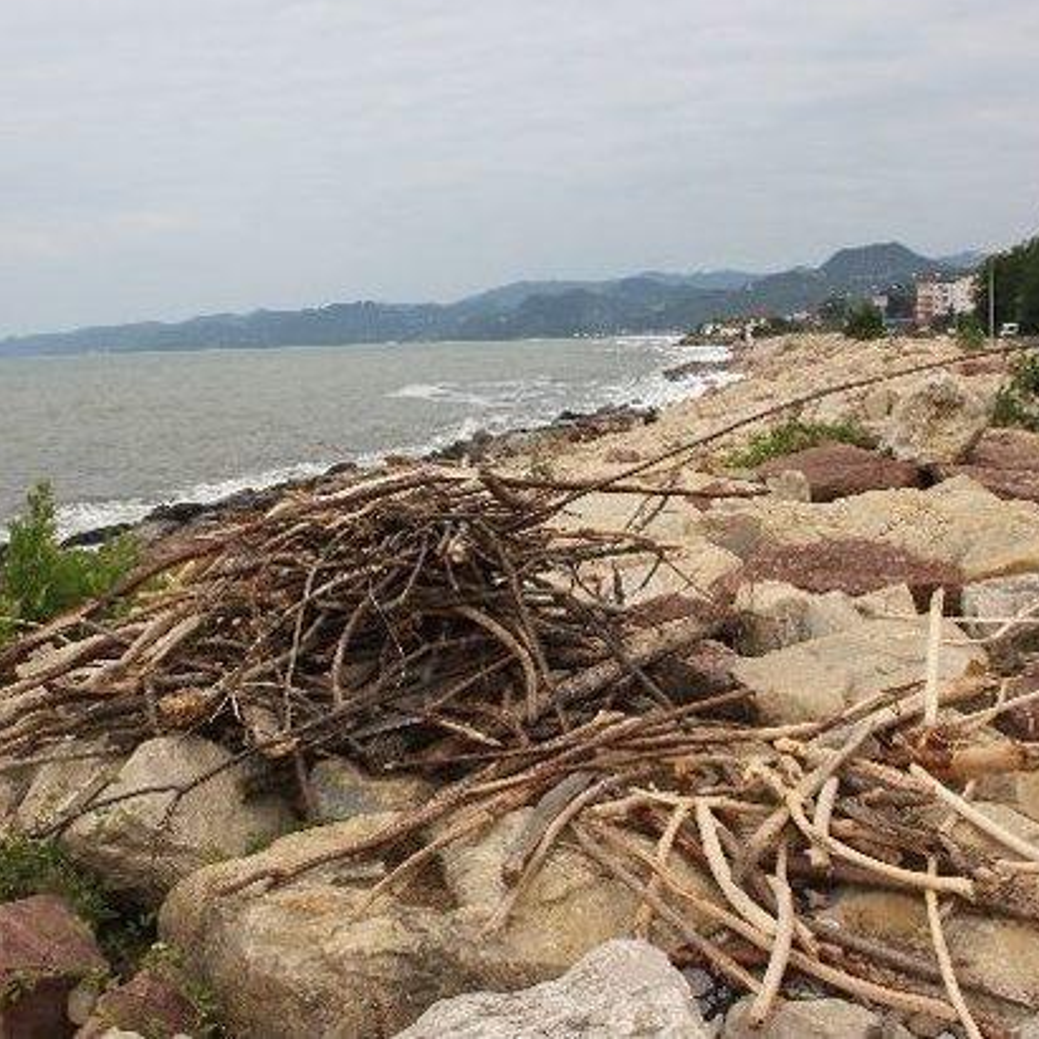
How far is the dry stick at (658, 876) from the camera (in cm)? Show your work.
Endpoints: (678, 805), (644, 937)
Real size ≈ 38.8 cm
Size in the image = √((678 − 644)² + (937 − 805)²) = 136 px
Focal length ≈ 1260 px
Depth = focal length × real size / size in the image = 1260 × 38.8 / 136 = 359.5 cm
